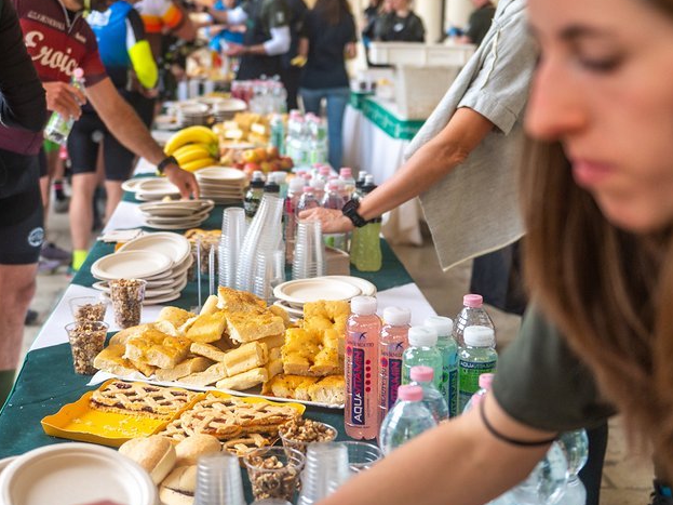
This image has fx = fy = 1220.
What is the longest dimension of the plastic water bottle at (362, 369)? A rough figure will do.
Roughly 0.2 m.
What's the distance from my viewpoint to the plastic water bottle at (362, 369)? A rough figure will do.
Roughly 2.0 m.
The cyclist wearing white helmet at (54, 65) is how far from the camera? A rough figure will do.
Roughly 3.5 m.
